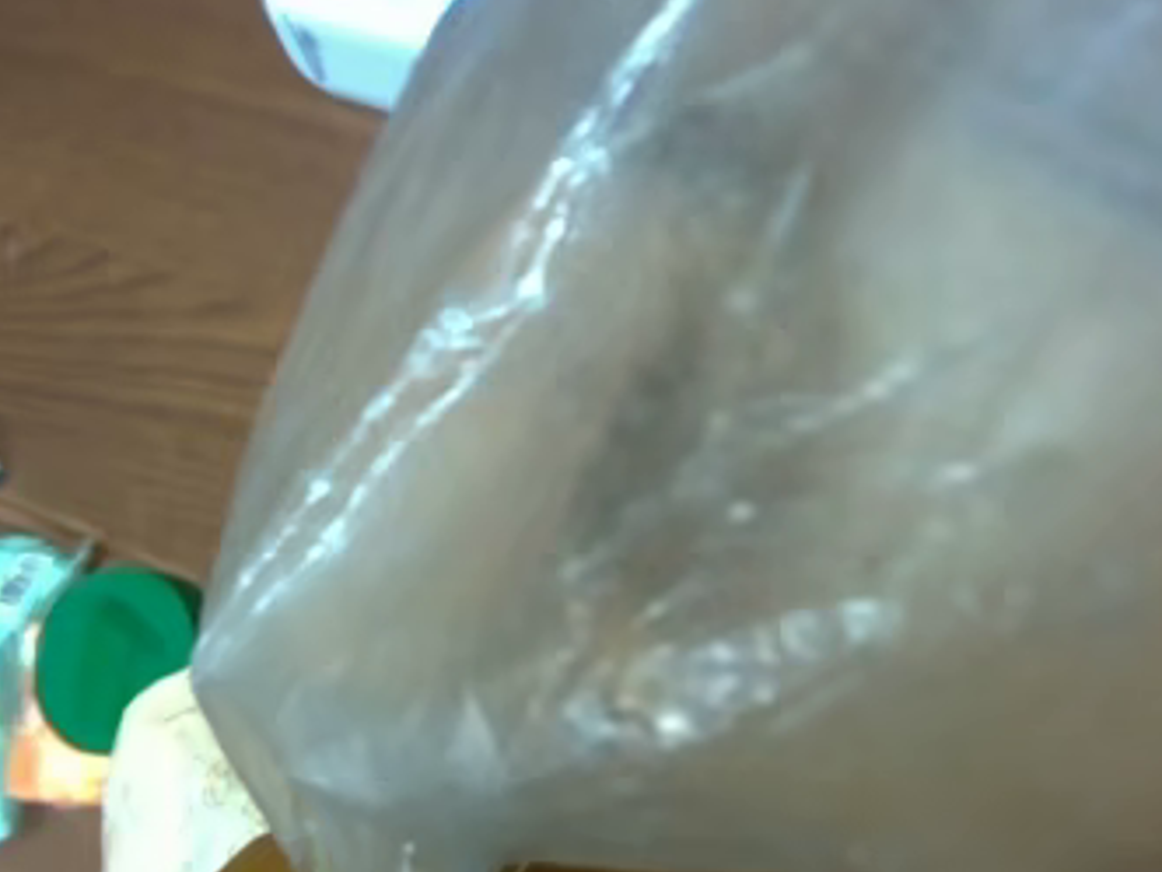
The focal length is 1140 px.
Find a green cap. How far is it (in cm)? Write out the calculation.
Location: (117, 639)
Opposite edges: (46, 714), (172, 577)
Span in pixels = √((172 − 46)² + (714 − 577)²) = 186 px
Actual span ≈ 6.4 cm
Distance = focal length × actual span / span in pixels = 1140 × 6.4 / 186 = 39.2 cm
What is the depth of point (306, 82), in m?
0.529
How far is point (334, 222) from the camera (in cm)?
50.7
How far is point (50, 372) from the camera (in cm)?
52.9
